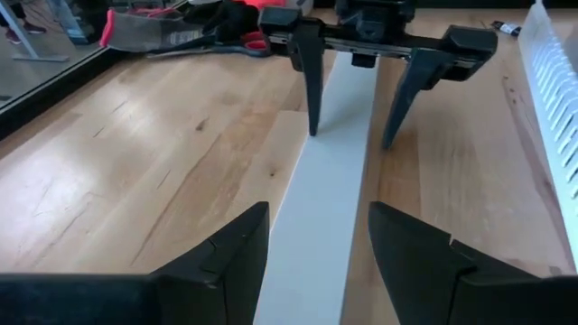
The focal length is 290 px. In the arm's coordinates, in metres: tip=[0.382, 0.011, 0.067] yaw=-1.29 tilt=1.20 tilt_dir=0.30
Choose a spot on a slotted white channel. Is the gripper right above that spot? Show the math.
Slotted white channel: pixel (551, 73)
Spot straight below the gripper: (319, 306)
Offset right in the picture ~ 0.215 m
Offset up in the picture ~ 0.171 m
Picture right, in the arm's axes = (cos(yaw), sin(yaw)) = (cos(-1.29), sin(-1.29)) = (0.277, -0.961)
Picture up, in the arm's axes = (-sin(yaw), cos(yaw)) = (0.961, 0.277)
Move = offset right * picture right + offset up * picture up = 0.215 * (0.277, -0.961) + 0.171 * (0.961, 0.277) = (0.224, -0.159) m
Goal = tip + move = (0.382, 0.011) + (0.224, -0.159) = (0.606, -0.148) m
Distance to move = sqrt(0.224**2 + (-0.159)**2) = 0.275 m
Lined up (within 0.02 m)? 0.275 >= 0.02, so no
